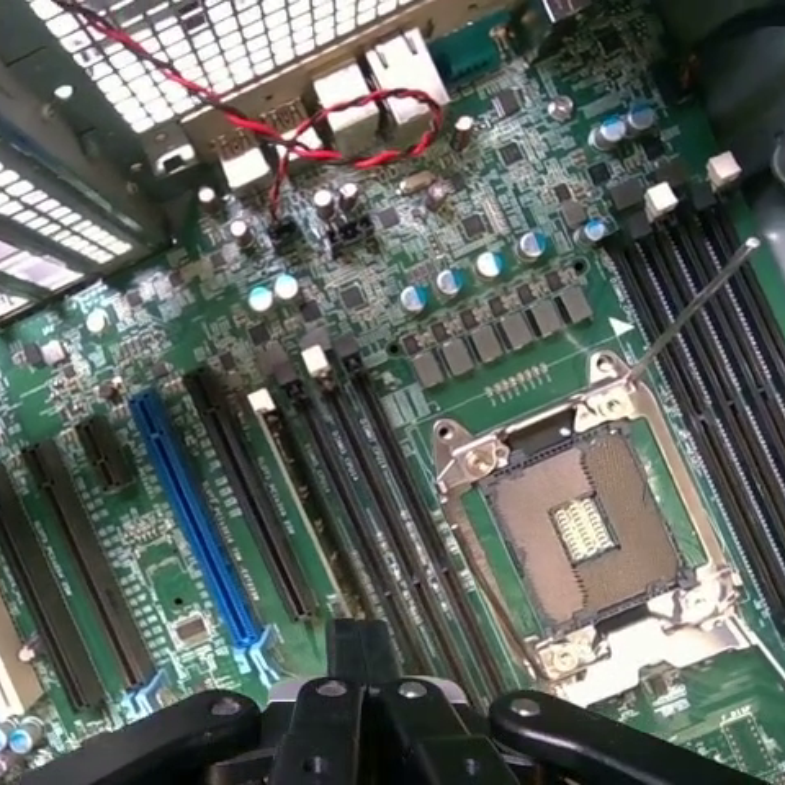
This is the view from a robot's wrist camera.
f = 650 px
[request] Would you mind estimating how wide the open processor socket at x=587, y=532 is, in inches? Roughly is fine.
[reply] 3
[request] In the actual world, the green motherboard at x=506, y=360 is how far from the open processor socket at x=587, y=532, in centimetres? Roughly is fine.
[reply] 6
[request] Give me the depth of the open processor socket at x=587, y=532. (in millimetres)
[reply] 212
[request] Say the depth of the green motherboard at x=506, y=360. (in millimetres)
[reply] 214
